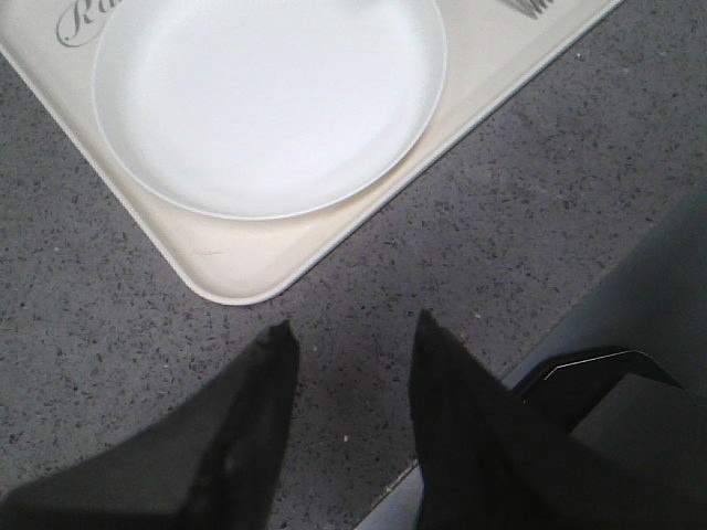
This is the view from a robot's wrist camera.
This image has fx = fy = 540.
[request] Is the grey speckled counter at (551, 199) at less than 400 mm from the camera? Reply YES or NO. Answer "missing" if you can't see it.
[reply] YES
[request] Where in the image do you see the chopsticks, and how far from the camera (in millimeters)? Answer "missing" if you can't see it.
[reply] missing
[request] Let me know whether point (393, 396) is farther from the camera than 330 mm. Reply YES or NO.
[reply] NO
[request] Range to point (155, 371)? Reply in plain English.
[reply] 252 mm.
